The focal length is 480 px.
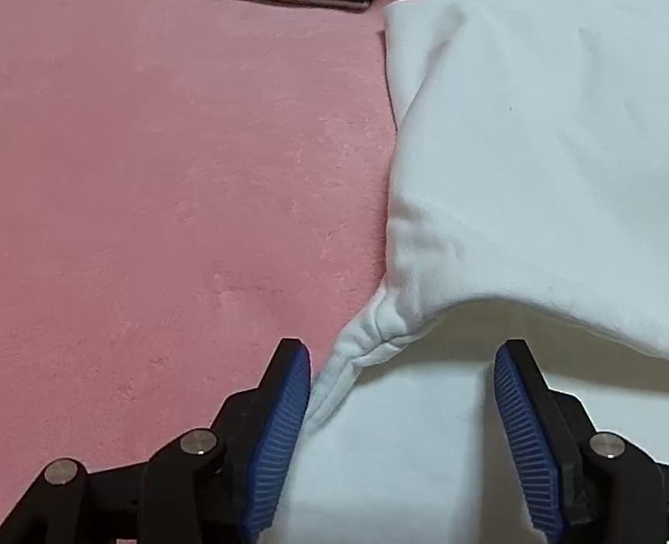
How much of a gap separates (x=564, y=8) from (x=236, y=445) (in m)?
0.251

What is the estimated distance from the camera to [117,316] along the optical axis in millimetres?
158

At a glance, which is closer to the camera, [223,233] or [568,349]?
[568,349]

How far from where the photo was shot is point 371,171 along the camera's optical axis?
0.181 m

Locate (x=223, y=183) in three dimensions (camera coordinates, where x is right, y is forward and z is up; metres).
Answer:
(-0.044, 0.185, 0.034)

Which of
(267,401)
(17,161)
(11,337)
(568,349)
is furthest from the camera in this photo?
(17,161)

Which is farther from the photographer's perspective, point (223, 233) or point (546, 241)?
point (223, 233)

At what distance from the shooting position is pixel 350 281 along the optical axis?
15.6 centimetres

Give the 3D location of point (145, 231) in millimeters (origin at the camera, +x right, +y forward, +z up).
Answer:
(-74, 176, 14)

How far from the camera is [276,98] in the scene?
0.688ft

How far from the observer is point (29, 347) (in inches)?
6.13

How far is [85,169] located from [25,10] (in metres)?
0.284

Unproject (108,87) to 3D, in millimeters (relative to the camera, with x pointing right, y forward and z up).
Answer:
(-128, 231, 98)

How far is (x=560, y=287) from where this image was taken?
0.127m

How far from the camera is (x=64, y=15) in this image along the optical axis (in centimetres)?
29.6

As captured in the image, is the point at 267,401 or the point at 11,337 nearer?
the point at 267,401

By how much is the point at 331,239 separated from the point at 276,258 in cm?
2.0

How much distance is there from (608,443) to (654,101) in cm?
16.5

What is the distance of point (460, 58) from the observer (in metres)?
0.189

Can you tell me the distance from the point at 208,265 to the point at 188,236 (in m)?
0.016

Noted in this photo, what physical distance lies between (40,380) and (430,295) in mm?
140

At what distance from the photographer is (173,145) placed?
7.86 inches

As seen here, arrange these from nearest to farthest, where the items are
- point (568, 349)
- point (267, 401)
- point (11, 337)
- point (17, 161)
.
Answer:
point (267, 401), point (568, 349), point (11, 337), point (17, 161)
